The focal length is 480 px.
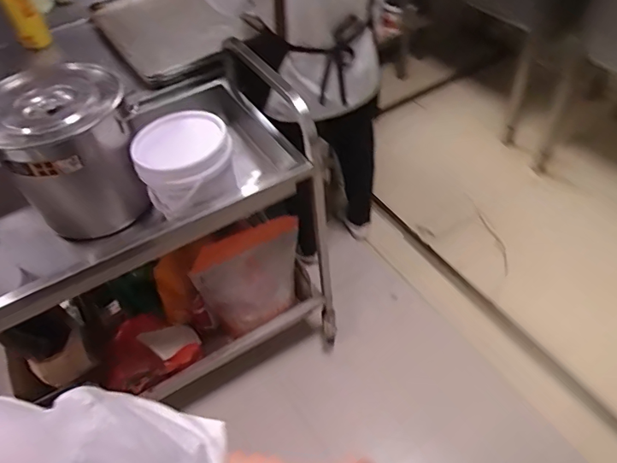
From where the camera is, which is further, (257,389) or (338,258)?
(338,258)

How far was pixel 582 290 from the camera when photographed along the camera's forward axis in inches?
71.73

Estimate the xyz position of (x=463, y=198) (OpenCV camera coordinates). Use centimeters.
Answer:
(60.7, -12.9, 189.0)

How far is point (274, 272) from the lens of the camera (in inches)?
54.94

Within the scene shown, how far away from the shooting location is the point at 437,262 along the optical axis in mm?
1947

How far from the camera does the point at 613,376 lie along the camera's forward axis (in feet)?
5.232

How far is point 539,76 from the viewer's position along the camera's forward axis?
80.90 inches

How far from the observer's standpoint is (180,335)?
1443mm

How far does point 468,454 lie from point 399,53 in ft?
6.484

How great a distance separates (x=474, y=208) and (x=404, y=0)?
4.201 feet

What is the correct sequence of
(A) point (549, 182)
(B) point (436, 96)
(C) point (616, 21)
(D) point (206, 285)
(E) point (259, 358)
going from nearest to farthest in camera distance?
(D) point (206, 285)
(E) point (259, 358)
(C) point (616, 21)
(A) point (549, 182)
(B) point (436, 96)

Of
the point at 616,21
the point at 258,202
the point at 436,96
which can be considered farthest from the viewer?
the point at 436,96

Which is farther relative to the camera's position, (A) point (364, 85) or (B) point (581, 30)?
(B) point (581, 30)

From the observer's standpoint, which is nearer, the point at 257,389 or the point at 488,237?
the point at 257,389

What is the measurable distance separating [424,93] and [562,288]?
54.72 inches

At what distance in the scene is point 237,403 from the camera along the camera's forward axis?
160.4cm

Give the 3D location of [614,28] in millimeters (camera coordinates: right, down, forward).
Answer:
(1136, -755, 1795)

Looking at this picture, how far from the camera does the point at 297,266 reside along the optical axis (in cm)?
147.1

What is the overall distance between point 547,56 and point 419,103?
0.740 m

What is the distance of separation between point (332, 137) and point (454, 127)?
90.3cm

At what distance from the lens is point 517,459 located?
1.267 meters

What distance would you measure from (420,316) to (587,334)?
1.909 ft

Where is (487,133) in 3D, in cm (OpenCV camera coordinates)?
(88.4, -48.3, 238.3)
